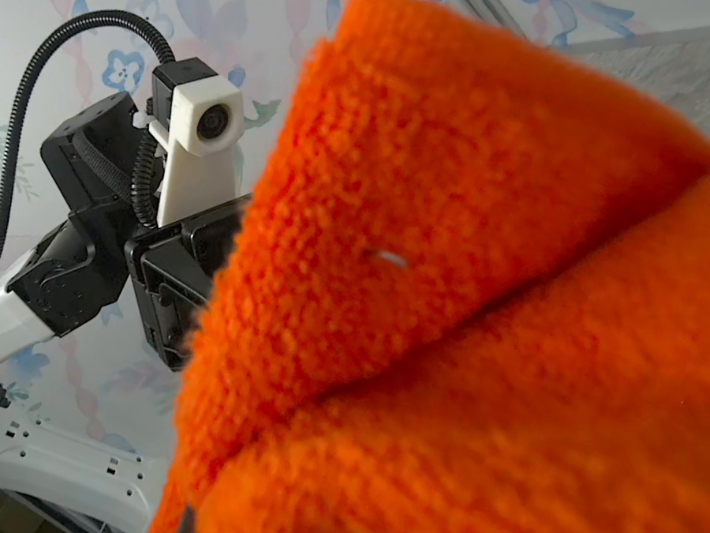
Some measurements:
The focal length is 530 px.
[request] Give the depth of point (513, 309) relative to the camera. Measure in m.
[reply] 0.068
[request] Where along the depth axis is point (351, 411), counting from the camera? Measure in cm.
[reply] 6.4
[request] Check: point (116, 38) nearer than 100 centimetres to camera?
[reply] Yes.
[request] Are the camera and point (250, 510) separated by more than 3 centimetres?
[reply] Yes.
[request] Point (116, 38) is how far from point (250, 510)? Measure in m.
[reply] 0.766
